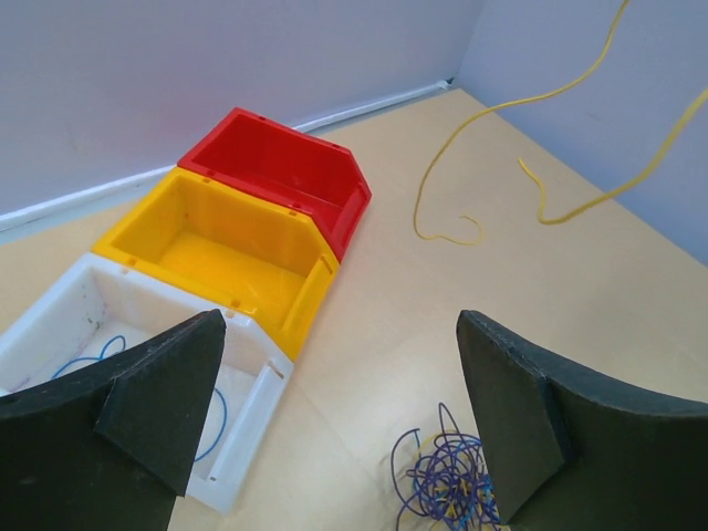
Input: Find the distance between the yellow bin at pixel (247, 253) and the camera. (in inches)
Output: 18.0
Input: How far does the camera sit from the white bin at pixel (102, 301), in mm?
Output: 359
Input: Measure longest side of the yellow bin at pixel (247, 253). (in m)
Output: 0.179
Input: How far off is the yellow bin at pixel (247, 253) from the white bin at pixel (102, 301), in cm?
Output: 14.5
